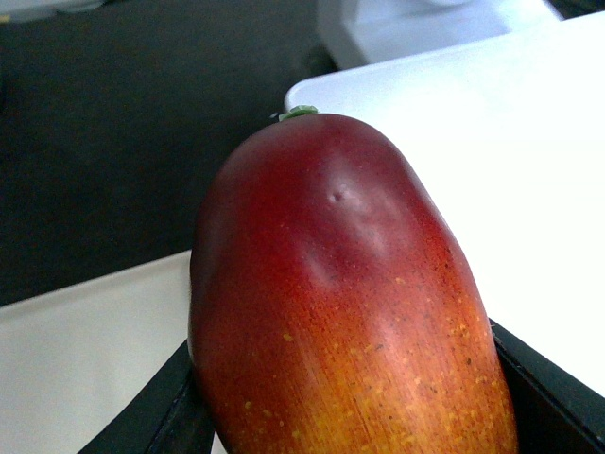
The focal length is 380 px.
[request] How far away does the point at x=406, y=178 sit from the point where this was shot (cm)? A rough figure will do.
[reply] 8 cm.
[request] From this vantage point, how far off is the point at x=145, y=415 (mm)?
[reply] 66 mm.
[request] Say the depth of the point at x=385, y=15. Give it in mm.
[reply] 346 mm.
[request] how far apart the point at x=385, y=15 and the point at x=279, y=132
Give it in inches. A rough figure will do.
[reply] 13 in.
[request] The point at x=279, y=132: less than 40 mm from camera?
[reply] No.
